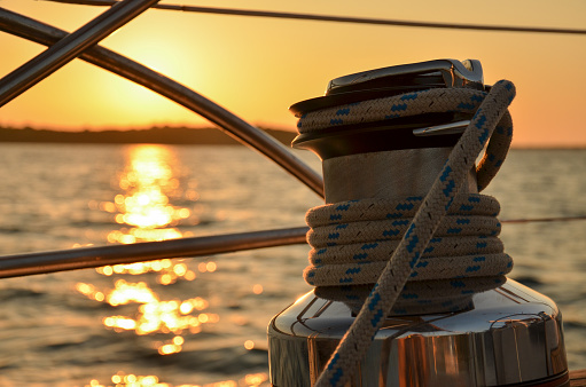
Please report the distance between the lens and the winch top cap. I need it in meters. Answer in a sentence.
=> The camera is 0.591 meters from the winch top cap.
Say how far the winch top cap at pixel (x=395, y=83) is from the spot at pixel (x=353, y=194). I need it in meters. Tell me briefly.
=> Somewhere around 0.066 meters.
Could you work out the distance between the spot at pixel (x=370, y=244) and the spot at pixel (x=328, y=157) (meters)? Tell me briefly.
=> roughly 0.062 meters
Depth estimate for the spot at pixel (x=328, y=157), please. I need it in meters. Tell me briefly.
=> Depth: 0.621 meters.
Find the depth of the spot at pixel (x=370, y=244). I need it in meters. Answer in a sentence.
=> It's roughly 0.589 meters from the lens.
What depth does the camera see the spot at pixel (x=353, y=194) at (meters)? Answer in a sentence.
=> That's 0.609 meters.
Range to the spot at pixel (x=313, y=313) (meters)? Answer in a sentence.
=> The spot at pixel (x=313, y=313) sits about 0.592 meters away.
